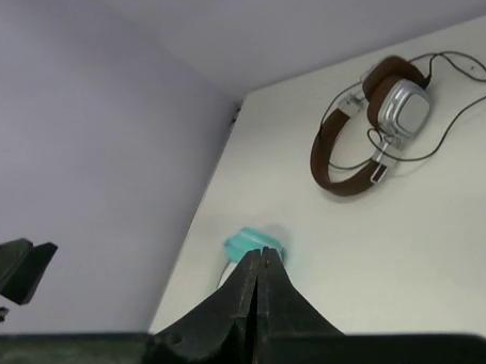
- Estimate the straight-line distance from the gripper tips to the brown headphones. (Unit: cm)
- 43 cm
